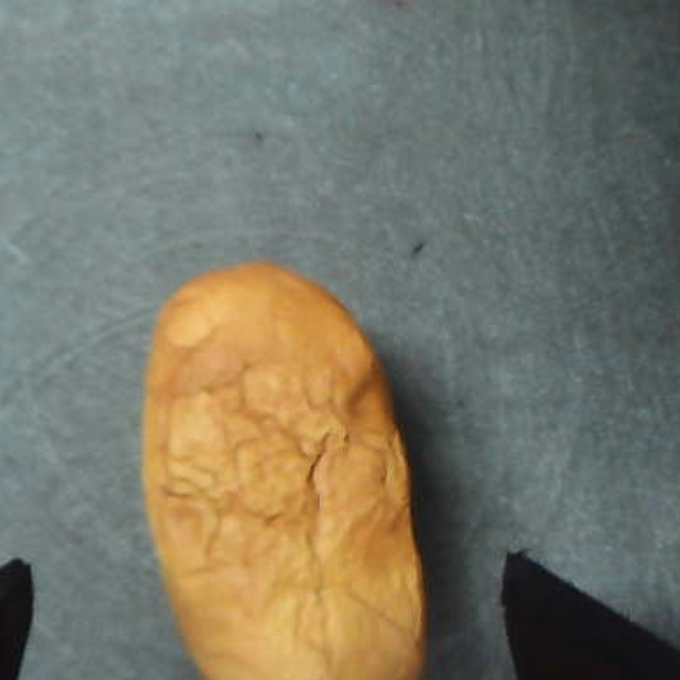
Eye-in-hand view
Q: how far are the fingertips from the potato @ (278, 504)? Approx. 2.3 centimeters
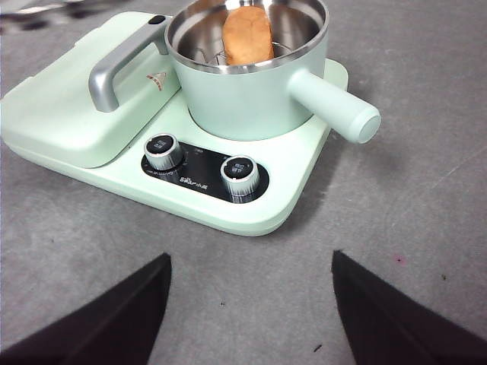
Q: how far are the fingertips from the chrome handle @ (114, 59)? Approx. 30.0 centimeters
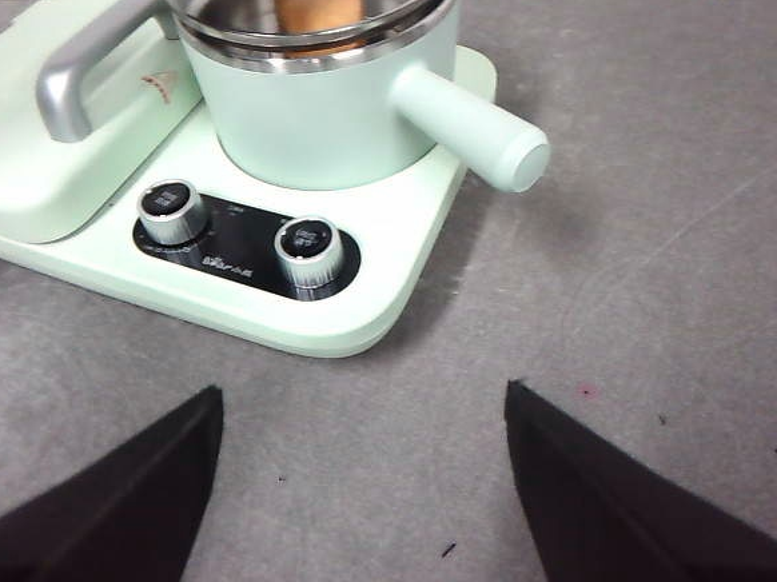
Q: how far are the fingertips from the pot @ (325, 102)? Approx. 21.0 centimeters
